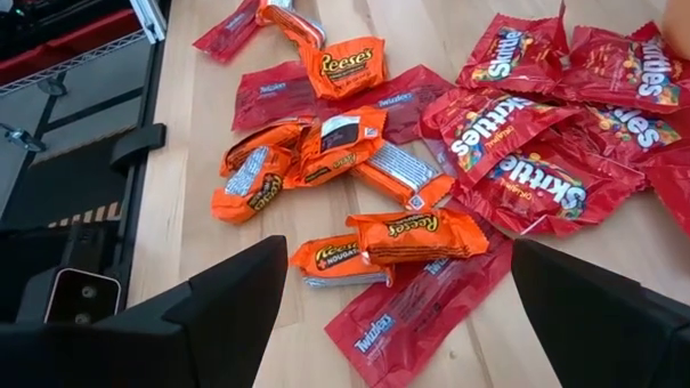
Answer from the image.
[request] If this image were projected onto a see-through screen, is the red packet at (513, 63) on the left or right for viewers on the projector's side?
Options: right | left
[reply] right
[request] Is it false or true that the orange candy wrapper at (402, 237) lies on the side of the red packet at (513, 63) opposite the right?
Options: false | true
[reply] true
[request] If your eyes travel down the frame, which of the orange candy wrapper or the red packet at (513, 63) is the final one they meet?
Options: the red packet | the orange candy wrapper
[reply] the orange candy wrapper
